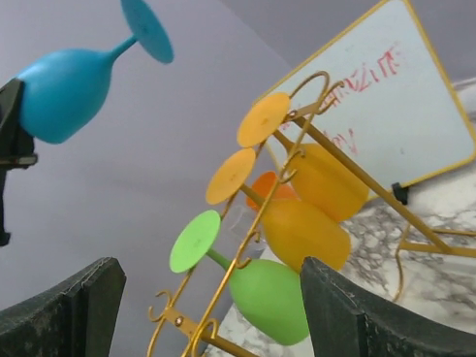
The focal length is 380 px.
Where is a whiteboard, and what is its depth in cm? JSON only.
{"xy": [398, 120], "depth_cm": 61.3}
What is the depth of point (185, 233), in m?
0.415
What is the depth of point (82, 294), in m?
0.108
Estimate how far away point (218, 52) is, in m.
0.880
